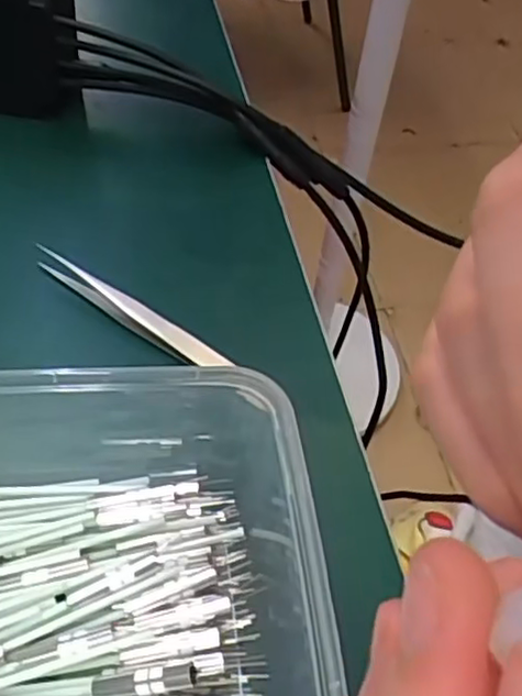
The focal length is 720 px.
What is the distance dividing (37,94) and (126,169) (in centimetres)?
6.9

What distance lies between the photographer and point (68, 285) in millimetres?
317

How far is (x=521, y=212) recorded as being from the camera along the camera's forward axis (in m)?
0.094

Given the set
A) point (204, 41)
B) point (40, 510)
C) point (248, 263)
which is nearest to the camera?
point (40, 510)

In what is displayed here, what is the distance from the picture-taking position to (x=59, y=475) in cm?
23.8

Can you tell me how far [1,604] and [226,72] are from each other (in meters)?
0.525

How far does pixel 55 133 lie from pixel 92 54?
50 mm

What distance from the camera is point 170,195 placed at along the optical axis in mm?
369

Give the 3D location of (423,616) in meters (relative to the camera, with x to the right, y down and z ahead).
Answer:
(0.018, 0.030, 0.084)

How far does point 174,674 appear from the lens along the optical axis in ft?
0.633

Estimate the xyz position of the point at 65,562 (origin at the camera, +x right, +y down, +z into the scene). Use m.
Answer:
(-0.061, 0.066, 0.221)

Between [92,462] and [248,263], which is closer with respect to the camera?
[92,462]

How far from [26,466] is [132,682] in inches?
3.12

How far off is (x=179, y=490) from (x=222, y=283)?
12.7 cm

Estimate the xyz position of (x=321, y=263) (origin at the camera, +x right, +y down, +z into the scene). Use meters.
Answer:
(0.085, -0.122, 1.031)

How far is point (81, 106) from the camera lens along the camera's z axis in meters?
0.397

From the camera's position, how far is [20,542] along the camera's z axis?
22.4 cm

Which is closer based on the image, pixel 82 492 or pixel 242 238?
pixel 82 492

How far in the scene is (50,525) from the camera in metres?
0.226

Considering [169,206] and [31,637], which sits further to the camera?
[169,206]

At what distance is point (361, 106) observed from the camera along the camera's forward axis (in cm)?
81.3

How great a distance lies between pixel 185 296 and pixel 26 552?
0.148 m

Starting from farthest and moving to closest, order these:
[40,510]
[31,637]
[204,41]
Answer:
[204,41] > [40,510] > [31,637]
